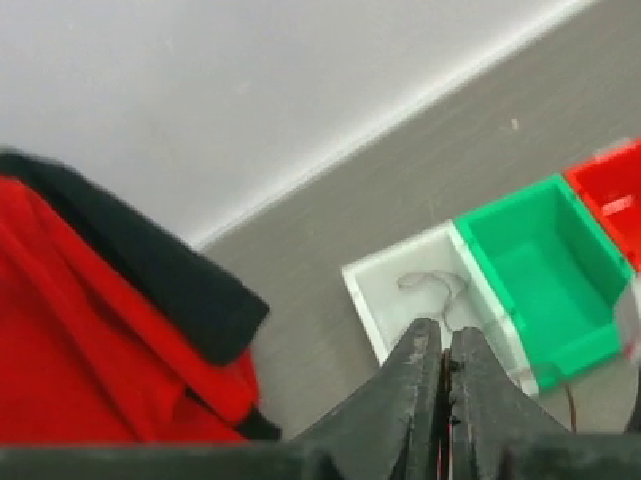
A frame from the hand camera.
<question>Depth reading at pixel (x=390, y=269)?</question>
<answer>Around 0.683 meters.</answer>
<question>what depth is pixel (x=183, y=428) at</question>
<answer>Around 0.535 meters.</answer>
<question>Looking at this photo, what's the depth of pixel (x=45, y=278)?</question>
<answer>Around 0.391 meters.</answer>
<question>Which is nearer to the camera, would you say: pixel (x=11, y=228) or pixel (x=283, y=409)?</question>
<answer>Pixel (x=11, y=228).</answer>
